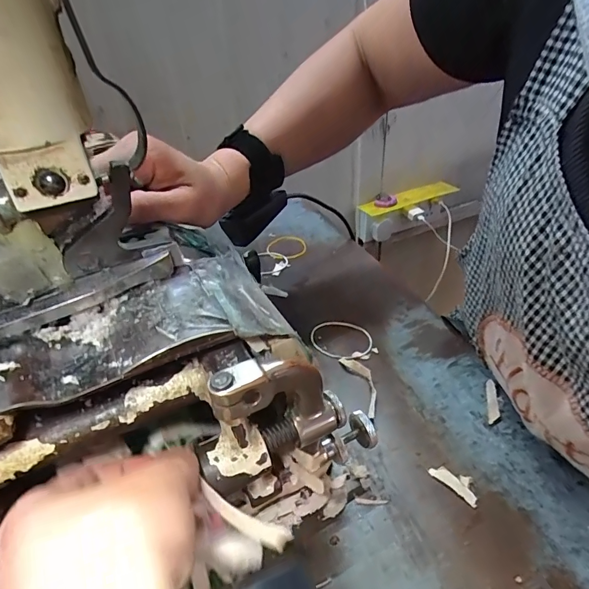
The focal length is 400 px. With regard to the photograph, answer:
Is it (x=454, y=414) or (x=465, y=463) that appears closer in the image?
(x=465, y=463)

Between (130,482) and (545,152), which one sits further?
(545,152)

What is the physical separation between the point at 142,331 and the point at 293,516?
0.151 meters

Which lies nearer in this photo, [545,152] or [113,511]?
[113,511]

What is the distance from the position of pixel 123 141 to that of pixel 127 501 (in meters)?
0.240

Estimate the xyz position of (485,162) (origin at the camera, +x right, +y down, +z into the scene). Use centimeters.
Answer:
(50.5, -34.8, 106.5)

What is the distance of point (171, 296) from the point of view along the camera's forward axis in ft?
0.676

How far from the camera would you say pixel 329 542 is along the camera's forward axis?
23.8 cm

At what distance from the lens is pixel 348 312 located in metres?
0.415

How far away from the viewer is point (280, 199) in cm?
40.4

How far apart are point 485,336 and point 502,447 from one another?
0.257 ft

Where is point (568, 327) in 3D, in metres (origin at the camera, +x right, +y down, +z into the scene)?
(0.128, 0.015, 0.189)

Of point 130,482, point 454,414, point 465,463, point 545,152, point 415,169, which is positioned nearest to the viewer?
point 130,482

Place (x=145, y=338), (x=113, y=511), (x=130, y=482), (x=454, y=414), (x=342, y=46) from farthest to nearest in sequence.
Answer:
(x=342, y=46) → (x=454, y=414) → (x=145, y=338) → (x=130, y=482) → (x=113, y=511)

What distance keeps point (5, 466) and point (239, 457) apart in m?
0.099

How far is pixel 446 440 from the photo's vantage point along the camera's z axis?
0.290m

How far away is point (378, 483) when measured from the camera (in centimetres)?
26.5

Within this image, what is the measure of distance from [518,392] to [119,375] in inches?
9.08

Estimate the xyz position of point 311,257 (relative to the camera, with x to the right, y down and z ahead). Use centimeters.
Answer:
(2.2, -4.7, 50.8)

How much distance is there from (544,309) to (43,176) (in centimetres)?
24.1

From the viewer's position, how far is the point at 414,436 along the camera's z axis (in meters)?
0.294

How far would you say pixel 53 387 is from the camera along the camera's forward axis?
0.168 m

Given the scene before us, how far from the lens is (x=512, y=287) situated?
22.8cm
